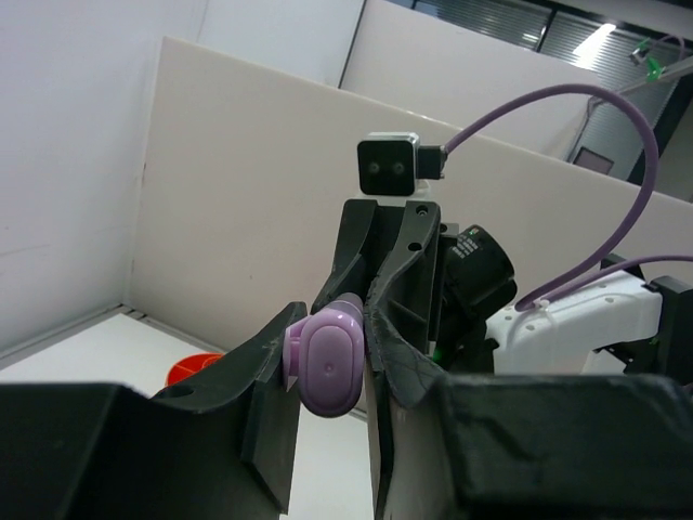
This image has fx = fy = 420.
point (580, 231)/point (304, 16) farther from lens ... point (304, 16)
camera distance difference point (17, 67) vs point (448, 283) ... 8.5 in
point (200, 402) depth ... 2.6 in
